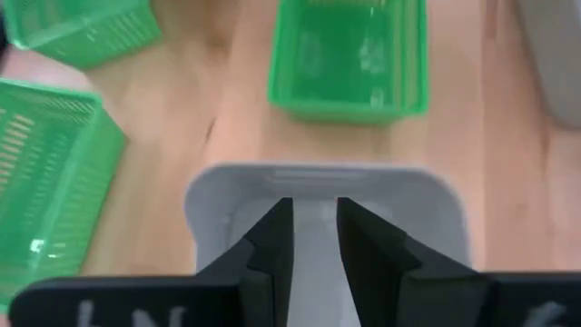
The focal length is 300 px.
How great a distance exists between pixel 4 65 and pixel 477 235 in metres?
0.469

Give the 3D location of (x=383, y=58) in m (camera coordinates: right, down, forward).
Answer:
(0.085, -0.094, 0.263)

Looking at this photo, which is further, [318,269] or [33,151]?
[33,151]

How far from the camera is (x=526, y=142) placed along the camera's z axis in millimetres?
246

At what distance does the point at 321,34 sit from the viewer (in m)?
0.272

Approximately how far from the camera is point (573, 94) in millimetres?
227

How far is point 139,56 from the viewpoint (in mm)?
285

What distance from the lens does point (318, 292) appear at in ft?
0.713

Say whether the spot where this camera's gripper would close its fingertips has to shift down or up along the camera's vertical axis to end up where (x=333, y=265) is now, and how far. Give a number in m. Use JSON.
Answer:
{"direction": "down", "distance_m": 0.060}

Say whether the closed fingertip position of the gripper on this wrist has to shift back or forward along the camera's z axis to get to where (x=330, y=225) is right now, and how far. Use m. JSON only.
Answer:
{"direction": "forward", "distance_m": 0.119}

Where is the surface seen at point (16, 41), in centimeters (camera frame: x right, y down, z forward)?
(-21.0, -9.3, 22.2)

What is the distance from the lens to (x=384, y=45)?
0.266m

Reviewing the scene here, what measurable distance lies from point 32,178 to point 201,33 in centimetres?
20.3

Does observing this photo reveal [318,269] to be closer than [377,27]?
Yes

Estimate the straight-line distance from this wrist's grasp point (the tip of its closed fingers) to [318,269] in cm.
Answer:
12.9

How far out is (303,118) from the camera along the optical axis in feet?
0.826

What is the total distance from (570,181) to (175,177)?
1.085 feet

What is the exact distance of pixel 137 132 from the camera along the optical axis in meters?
0.264

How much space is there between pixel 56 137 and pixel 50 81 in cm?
6.4

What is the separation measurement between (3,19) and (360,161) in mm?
389

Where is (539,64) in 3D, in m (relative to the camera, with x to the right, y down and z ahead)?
(0.227, -0.088, 0.261)

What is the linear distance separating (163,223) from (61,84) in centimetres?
18.0

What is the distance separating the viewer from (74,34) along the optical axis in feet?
0.796

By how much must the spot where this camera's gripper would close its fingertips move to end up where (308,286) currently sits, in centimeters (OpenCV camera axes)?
(0.4, 7.5, 10.9)
